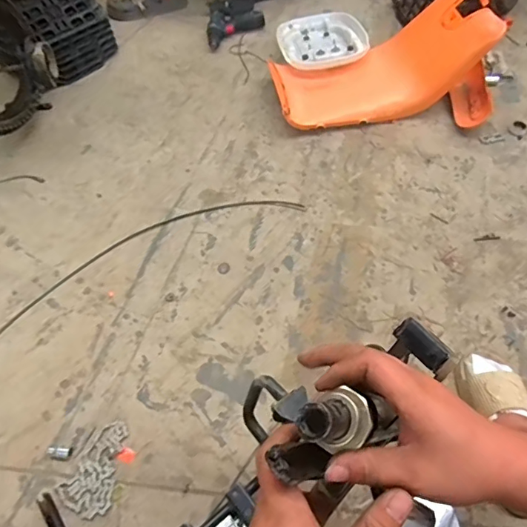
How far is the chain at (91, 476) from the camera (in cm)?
85.4
